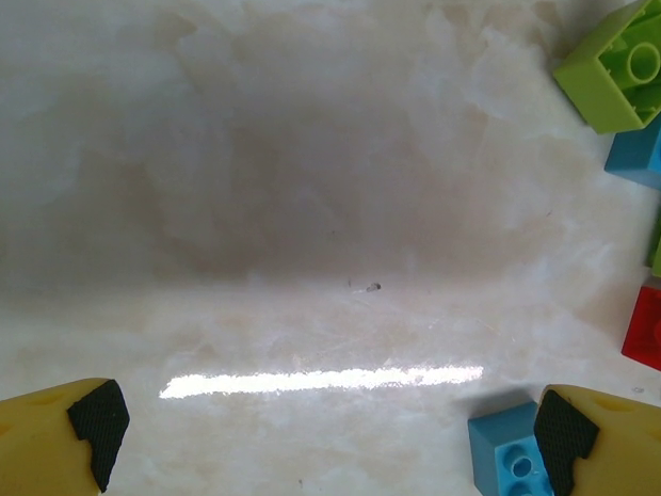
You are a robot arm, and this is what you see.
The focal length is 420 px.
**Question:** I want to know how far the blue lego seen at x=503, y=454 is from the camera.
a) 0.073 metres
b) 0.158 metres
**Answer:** b) 0.158 metres

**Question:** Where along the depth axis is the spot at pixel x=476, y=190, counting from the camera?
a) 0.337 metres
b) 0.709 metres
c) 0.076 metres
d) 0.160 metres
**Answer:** d) 0.160 metres

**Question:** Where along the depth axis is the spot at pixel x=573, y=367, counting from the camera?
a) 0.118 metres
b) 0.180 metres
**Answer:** b) 0.180 metres

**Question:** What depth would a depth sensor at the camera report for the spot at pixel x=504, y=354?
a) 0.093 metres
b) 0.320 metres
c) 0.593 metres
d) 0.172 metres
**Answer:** d) 0.172 metres

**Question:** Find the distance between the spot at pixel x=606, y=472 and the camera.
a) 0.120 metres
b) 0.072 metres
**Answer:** b) 0.072 metres

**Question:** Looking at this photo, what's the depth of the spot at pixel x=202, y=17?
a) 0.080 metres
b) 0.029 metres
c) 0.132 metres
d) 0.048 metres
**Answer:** c) 0.132 metres

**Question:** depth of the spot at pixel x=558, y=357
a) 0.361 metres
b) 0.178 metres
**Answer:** b) 0.178 metres

